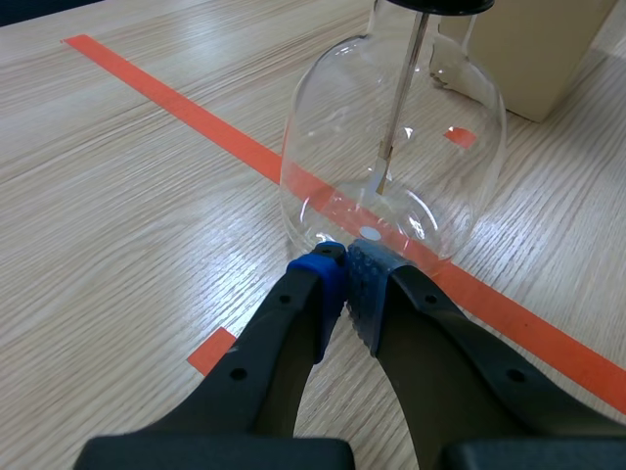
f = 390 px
[INFO] the point at (177,389) vs the point at (75,121) closest: point at (177,389)
[INFO] the point at (558,108) vs the point at (471,382) closest: point at (471,382)
[INFO] the point at (577,131) vs the point at (315,280) closest: point at (315,280)
[INFO] est. distance the point at (571,261) to the point at (315,280) (inches): 7
